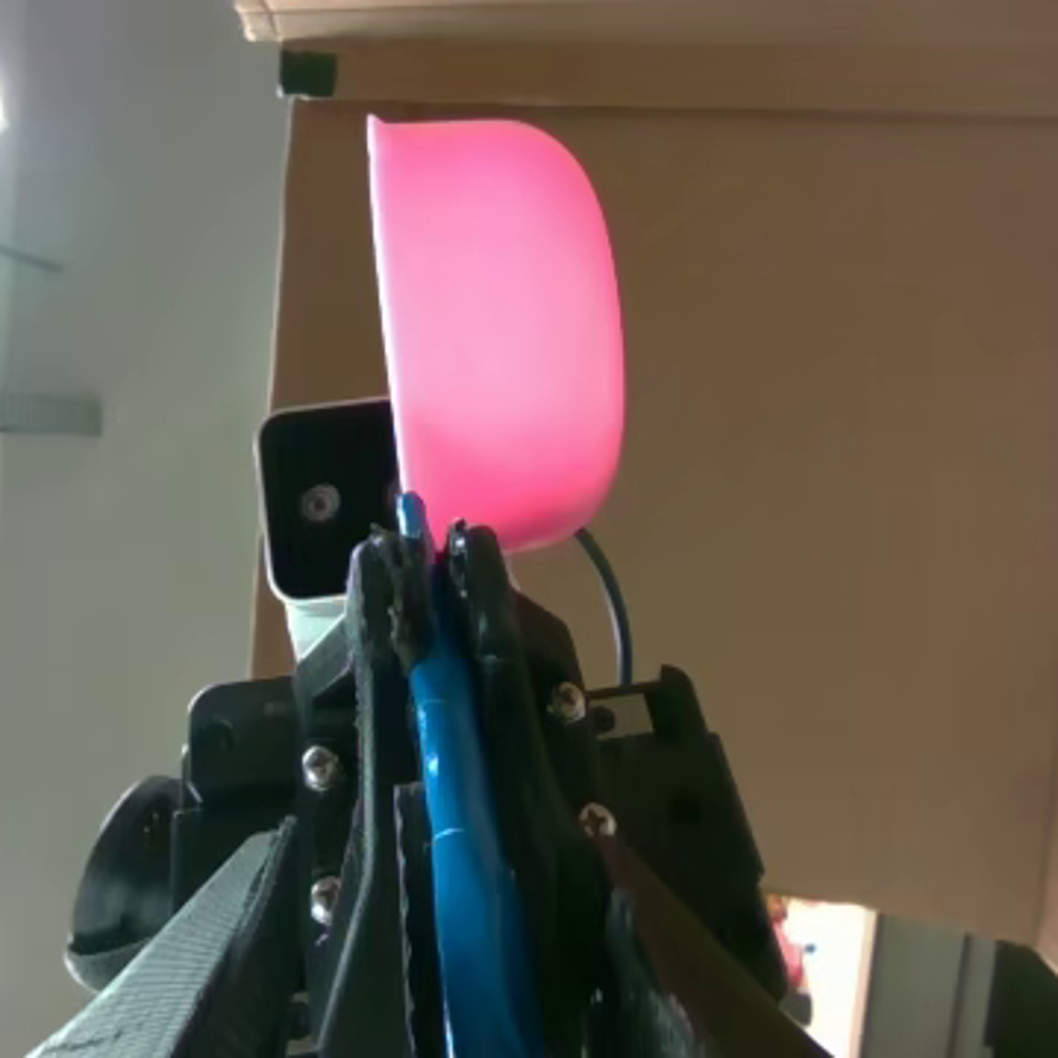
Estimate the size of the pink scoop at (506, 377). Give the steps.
Actual span ~ 6.5 cm
Edges: (481, 122), (524, 546)
Apparent span = sqrt((524 - 481)**2 + (546 - 122)**2) = 426 px
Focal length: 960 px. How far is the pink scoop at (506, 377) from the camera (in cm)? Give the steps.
Depth = focal length * actual span / apparent span = 960 * 6.5 / 426 = 14.6 cm
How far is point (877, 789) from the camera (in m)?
0.81
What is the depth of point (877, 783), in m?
0.81
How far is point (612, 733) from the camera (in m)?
0.18
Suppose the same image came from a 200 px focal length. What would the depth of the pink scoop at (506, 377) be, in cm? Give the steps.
Depth = focal length * actual span / apparent span = 200 * 6.5 / 426 = 3.1 cm
